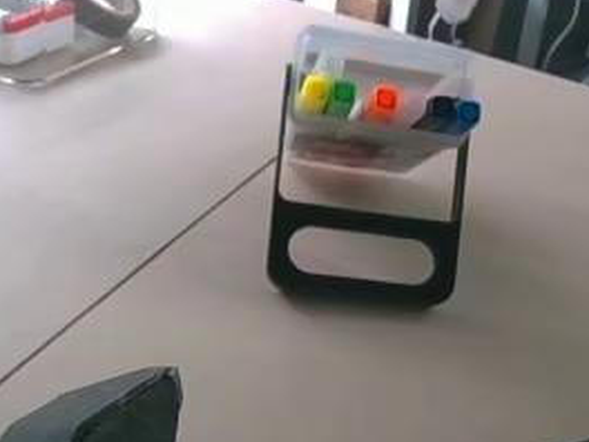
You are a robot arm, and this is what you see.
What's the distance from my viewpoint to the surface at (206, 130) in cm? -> 49.3 cm
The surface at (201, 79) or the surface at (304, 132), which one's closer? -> the surface at (304, 132)
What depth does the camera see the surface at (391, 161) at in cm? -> 41.2 cm
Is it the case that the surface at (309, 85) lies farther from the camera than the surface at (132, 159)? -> no
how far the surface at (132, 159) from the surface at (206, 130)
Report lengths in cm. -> 5.6 cm
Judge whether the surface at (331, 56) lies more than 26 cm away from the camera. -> yes
